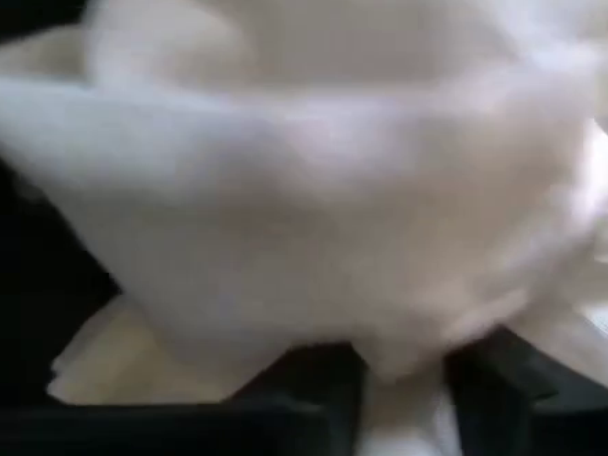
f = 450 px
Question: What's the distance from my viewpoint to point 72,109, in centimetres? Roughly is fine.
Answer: 8cm

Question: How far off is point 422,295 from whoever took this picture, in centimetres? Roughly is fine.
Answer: 8cm

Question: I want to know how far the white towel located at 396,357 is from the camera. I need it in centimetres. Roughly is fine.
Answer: 8cm

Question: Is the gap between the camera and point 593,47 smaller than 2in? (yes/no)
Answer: no

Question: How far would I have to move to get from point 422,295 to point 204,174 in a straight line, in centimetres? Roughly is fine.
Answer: 5cm

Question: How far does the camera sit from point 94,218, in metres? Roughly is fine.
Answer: 0.09m

